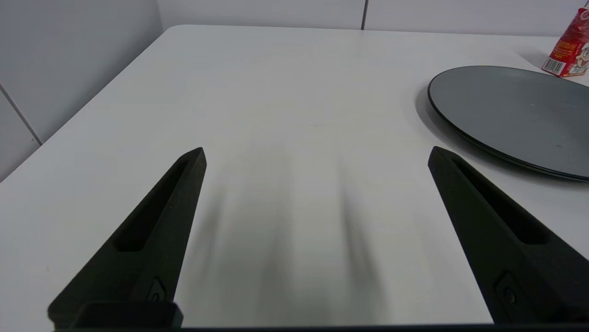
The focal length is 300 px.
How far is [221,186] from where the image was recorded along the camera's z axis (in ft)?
0.824

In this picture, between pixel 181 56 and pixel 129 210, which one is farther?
pixel 181 56

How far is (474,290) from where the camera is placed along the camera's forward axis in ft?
0.615

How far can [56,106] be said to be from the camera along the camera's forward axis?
318 millimetres

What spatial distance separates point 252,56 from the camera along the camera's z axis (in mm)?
468

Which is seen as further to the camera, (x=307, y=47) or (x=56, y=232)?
(x=307, y=47)

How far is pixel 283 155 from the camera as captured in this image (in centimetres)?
28.5

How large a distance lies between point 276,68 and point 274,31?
175mm

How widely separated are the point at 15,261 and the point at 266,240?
6.47 inches

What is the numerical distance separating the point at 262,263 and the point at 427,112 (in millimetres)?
271

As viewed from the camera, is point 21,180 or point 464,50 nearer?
point 21,180

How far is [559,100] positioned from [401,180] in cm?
27.5

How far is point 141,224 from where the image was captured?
8.3cm

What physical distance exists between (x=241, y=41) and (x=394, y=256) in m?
0.453

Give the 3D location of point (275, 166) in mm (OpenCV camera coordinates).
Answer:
(-22, -4, 273)

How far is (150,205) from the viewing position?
0.087 m

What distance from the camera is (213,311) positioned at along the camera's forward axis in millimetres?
174

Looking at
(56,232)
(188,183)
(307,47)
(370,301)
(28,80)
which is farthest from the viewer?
(307,47)

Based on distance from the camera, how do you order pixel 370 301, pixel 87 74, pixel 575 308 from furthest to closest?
1. pixel 87 74
2. pixel 370 301
3. pixel 575 308

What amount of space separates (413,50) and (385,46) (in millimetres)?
48

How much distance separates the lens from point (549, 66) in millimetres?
456

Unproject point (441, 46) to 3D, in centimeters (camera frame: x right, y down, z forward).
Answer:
(25.7, -22.2, 53.0)

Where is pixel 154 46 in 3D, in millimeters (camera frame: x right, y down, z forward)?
(-241, -206, 490)
